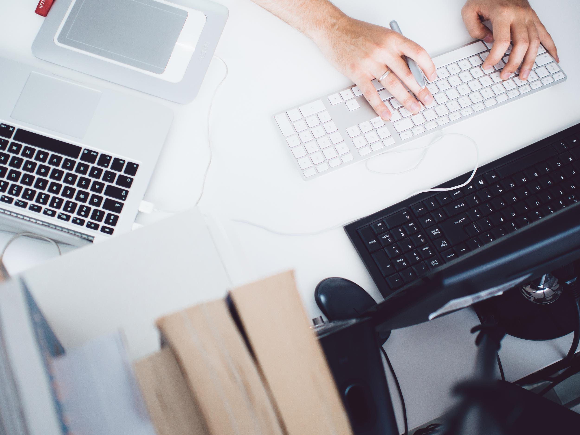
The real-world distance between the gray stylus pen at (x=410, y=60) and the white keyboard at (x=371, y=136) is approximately 5.5 inches.
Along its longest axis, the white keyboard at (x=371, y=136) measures 16.3 inches.
